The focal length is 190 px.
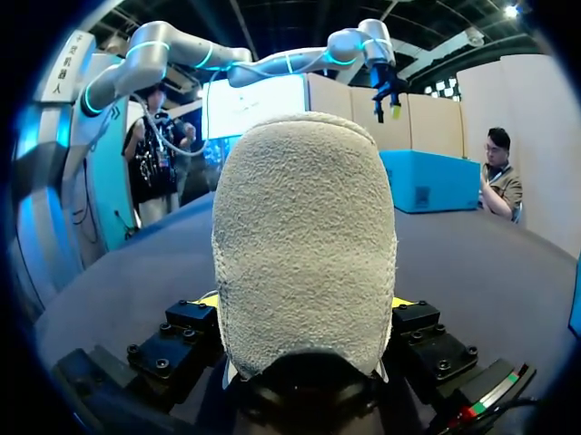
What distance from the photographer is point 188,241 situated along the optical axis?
0.937 ft

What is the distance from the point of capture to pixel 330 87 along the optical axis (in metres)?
1.745

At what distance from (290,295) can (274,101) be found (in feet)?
6.398

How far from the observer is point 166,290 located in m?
0.158

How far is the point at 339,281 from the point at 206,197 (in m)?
0.807

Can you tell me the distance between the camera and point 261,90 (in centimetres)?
150.5

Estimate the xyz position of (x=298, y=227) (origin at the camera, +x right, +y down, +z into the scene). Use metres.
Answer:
(-0.001, 0.001, 0.056)

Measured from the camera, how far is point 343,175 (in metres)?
0.057

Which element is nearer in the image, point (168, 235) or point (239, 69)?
point (168, 235)

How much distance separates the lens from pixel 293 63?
493mm

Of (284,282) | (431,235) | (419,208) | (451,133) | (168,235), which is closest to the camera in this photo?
(284,282)

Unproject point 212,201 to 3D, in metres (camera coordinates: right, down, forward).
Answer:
(-0.318, -0.075, 0.617)

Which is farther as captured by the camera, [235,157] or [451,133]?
[451,133]

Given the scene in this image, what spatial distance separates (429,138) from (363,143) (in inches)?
106.92

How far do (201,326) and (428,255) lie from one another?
9.94 inches

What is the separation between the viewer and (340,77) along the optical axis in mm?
3828

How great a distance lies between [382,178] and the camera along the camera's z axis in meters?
0.062

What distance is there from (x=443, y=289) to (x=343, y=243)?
0.164 metres

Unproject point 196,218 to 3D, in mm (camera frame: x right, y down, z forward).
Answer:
(-262, -10, 418)

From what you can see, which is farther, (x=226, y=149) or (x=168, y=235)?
(x=226, y=149)

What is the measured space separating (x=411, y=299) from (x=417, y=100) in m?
2.776

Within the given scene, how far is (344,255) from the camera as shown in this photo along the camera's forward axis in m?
0.056

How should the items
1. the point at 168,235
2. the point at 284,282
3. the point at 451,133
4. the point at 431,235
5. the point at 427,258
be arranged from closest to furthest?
the point at 284,282
the point at 427,258
the point at 431,235
the point at 168,235
the point at 451,133
